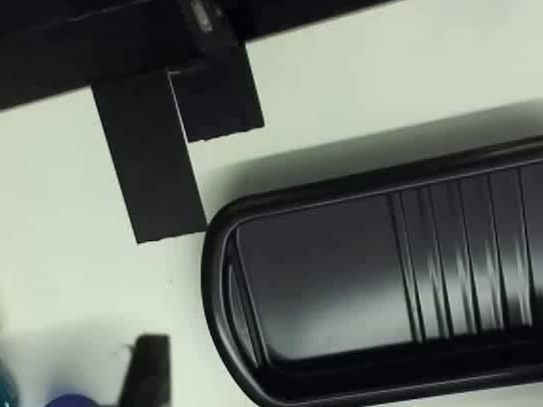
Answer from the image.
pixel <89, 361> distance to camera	522mm
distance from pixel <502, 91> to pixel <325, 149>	108mm
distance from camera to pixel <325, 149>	468mm
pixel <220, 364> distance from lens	513mm
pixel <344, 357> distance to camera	502mm
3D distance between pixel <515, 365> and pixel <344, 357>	109mm
